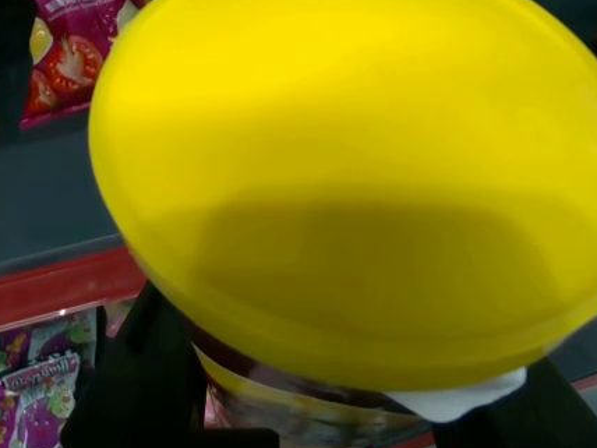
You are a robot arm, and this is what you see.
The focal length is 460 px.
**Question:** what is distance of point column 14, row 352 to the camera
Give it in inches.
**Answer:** 27.2 inches

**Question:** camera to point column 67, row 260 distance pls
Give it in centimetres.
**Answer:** 30.1 centimetres

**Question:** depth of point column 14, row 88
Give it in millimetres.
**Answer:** 432 millimetres

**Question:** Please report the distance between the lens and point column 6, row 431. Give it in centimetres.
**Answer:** 60.8 centimetres

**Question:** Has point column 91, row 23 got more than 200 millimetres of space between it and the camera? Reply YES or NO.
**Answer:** YES

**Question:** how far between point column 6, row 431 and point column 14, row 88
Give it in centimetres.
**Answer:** 47.7 centimetres

